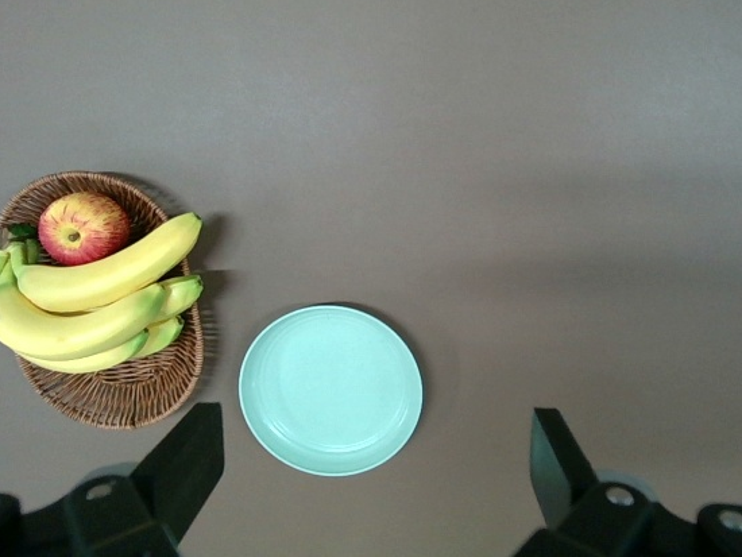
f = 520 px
Query: If something struck the apple on its right as seen in the photo, would the apple move toward the middle or the edge of the frame? Answer in JSON.
Result: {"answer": "the edge"}
Query: Suppose someone pokes the apple so it slides left in the picture; does it go away from the centre or toward the centre of the frame? Answer in JSON.
Result: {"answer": "away from the centre"}
